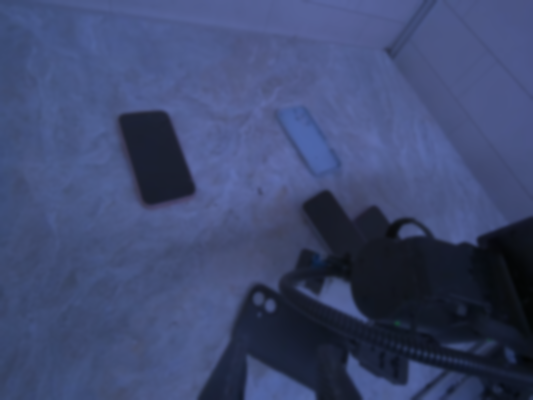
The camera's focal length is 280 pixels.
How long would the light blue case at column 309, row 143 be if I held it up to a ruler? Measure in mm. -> ~151 mm
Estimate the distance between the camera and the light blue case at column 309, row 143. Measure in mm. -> ~545 mm
